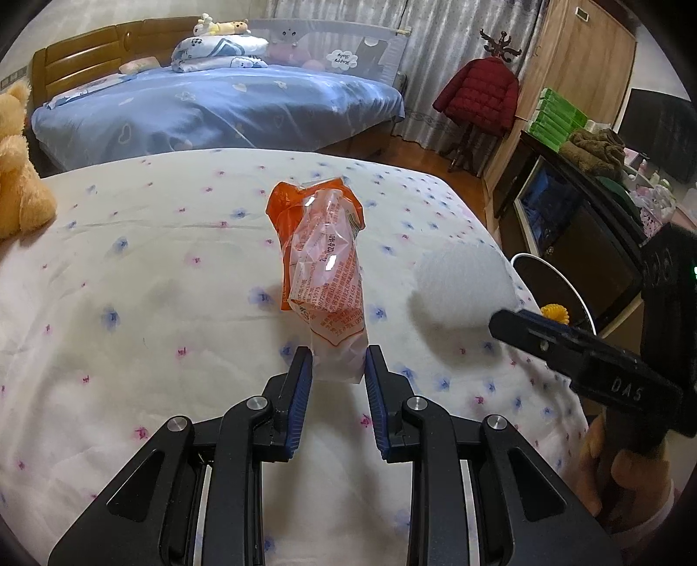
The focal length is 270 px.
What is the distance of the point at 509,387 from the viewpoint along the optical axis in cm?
16.3

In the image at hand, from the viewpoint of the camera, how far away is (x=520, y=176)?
1.009m

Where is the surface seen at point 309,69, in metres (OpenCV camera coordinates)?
(-0.201, -1.667, 1.562)

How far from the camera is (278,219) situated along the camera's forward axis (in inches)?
5.87

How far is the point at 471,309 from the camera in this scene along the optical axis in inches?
6.31

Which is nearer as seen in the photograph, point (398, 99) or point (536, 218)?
point (536, 218)

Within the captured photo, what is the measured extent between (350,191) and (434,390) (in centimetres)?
13.3

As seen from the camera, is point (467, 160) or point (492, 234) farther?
point (467, 160)

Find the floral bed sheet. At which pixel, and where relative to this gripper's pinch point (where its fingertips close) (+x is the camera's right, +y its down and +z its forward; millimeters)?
(153, 304), offset (-121, -23, 18)

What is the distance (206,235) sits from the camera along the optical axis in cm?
20.0

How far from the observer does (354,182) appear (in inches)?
11.98

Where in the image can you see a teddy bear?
(18, 182)

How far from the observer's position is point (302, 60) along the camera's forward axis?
1.545 m

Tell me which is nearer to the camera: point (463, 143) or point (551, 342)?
point (551, 342)

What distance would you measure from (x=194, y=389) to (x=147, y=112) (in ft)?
1.613

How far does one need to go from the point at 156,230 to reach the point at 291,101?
589mm

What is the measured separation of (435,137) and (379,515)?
2721 millimetres

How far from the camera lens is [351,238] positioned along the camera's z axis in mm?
129

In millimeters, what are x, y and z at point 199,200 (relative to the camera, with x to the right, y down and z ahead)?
(-132, -83, 229)
